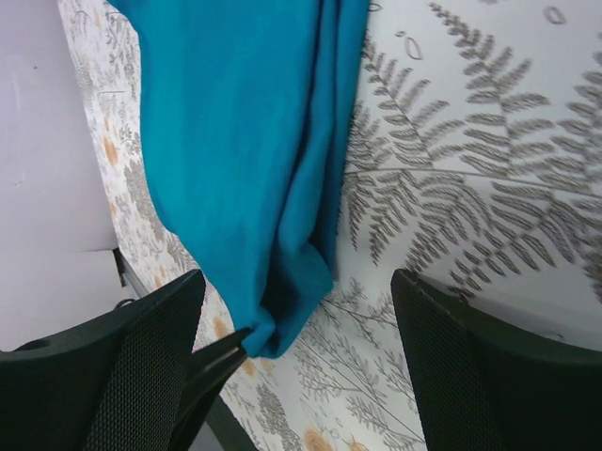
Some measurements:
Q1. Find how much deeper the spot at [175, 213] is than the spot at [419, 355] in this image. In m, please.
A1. Approx. 0.140 m.

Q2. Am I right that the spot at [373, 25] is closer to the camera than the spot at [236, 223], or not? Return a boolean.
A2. True

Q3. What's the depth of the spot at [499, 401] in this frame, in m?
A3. Approx. 0.069 m.

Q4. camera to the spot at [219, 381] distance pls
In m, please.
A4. Approx. 0.199 m.

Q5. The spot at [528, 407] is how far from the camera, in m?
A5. Approx. 0.060 m.

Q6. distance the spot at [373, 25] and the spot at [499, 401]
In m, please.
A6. Approx. 0.119 m.

